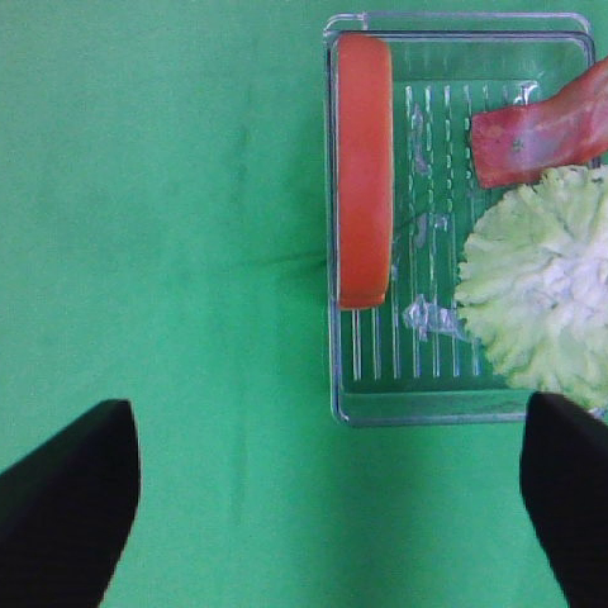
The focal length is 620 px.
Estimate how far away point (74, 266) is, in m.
0.336
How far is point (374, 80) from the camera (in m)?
0.226
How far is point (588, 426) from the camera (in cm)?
10.2
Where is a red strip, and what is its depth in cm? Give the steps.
Pixel: (365, 166)
Edges: (364, 36), (364, 308)
Span in pixels = 308 - 36 = 272 px
Actual span ≈ 10.1 cm
Depth = focal length * actual span / span in pixels = 620 * 10.1 / 272 = 23.0 cm
